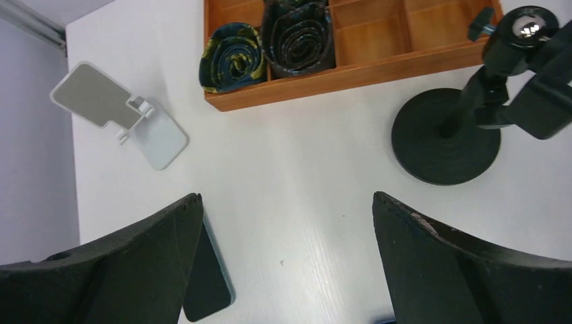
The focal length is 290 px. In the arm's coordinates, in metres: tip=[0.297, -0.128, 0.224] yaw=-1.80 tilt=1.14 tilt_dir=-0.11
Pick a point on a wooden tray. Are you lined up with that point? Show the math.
Wooden tray: pixel (400, 37)
Going straight down, the gripper lands at: (335, 219)
Offset right in the image ≈ 0.095 m
Offset up in the image ≈ 0.223 m
Image right, in the arm's axes = (cos(yaw), sin(yaw)) = (cos(-1.80), sin(-1.80)) = (-0.227, -0.974)
Image up, in the arm's axes = (-sin(yaw), cos(yaw)) = (0.974, -0.227)
Move = offset right × image right + offset up × image up = 0.095 × (-0.227, -0.974) + 0.223 × (0.974, -0.227) = (0.196, -0.143) m
New position = tip + move = (0.297, -0.128) + (0.196, -0.143) = (0.493, -0.271) m
Length of the move = √(0.196² + (-0.143)²) = 0.243 m
Lined up (within 0.02 m)? 0.243 ≥ 0.02, so no
